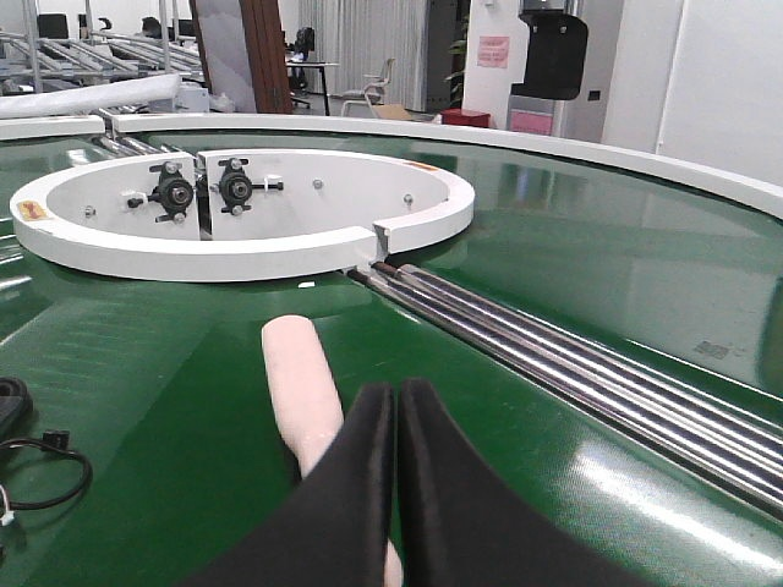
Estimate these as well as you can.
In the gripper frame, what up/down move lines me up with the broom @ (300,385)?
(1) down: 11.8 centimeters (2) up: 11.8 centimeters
1
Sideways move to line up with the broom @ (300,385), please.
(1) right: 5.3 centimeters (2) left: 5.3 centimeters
2
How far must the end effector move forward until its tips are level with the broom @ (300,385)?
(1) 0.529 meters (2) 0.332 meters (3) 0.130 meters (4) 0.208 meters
4
